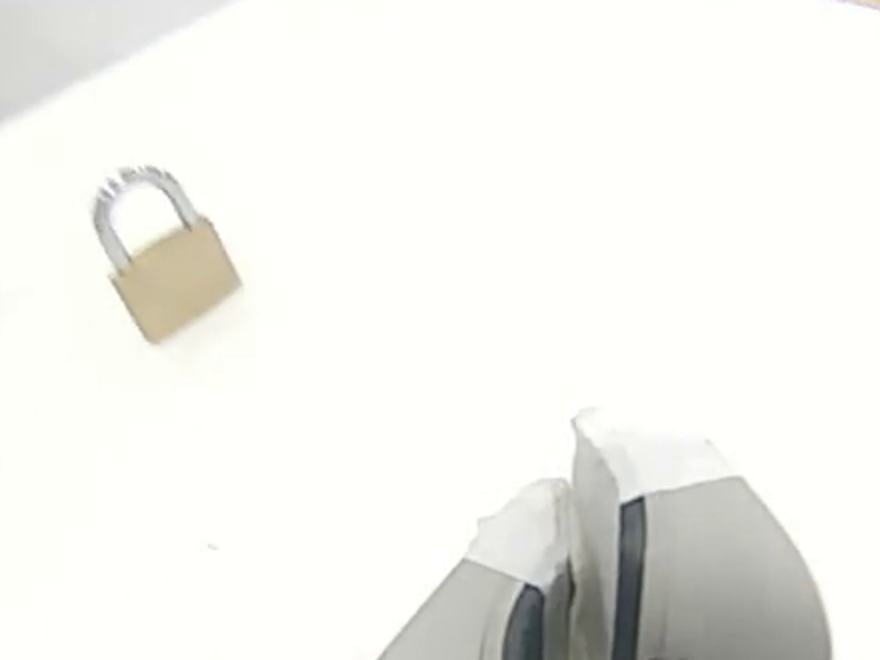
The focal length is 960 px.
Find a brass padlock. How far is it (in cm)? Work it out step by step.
Position in the image: (179, 273)
Endpoints: (115, 273), (205, 218)
Size in the image = √((205 − 115)² + (273 − 218)²) = 105 px
Physical size ≈ 4.1 cm
Distance from the camera = focal length × physical size / size in the image = 960 × 4.1 / 105 = 37.5 cm
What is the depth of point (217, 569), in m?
0.295
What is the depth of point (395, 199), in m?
0.424
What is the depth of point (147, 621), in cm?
28.6
